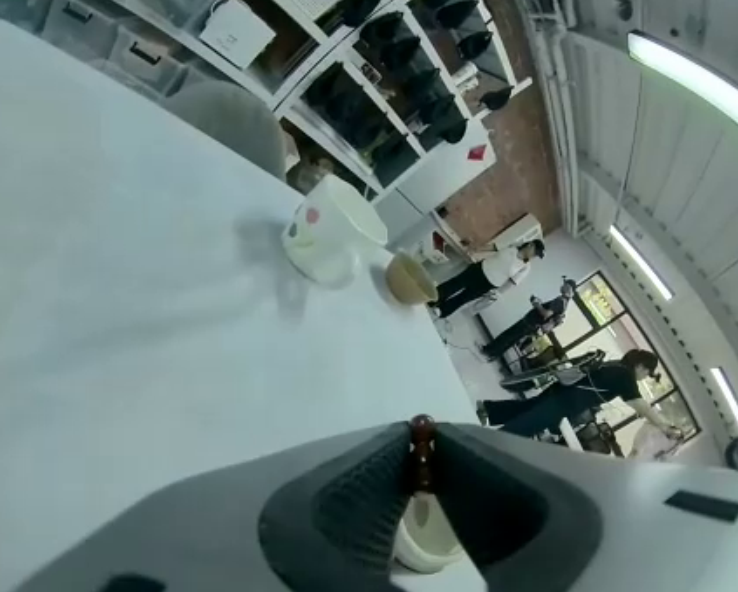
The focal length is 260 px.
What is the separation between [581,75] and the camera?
5.889ft

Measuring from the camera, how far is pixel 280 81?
62.61 inches

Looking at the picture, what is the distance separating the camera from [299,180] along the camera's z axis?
1.946 metres

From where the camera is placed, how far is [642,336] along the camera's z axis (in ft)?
10.546

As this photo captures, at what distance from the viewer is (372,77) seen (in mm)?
1517

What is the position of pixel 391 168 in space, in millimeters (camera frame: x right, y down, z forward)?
(175, -1141, 2210)

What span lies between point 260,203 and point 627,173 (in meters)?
4.041

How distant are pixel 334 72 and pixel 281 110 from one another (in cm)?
40.0

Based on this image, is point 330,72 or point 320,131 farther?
point 320,131

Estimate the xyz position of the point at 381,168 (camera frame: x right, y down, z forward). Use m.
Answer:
(0.085, -1.185, 2.309)

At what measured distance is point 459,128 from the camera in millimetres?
1731

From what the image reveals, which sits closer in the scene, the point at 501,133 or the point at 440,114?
the point at 440,114

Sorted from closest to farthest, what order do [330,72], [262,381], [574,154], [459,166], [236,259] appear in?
[262,381] < [236,259] < [330,72] < [459,166] < [574,154]

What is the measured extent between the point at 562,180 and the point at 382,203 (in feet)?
10.726

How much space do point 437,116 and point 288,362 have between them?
2011mm

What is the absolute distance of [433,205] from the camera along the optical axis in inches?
99.88

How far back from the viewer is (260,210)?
0.331 m
